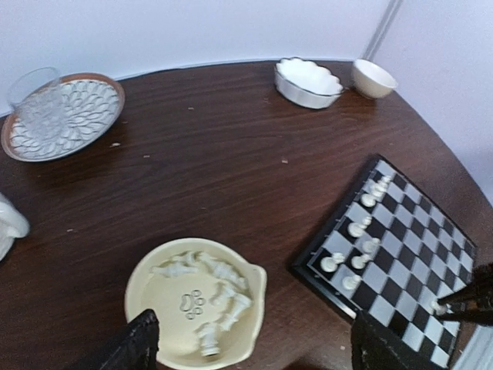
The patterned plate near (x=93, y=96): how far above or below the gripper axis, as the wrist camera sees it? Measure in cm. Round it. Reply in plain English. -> Target offset 8 cm up.
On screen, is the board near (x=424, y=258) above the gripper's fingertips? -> Yes.
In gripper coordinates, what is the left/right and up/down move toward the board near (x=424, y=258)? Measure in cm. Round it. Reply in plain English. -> Shift 25 cm right and 13 cm down.
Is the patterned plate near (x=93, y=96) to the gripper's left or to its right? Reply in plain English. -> Left, as far as I can tell.
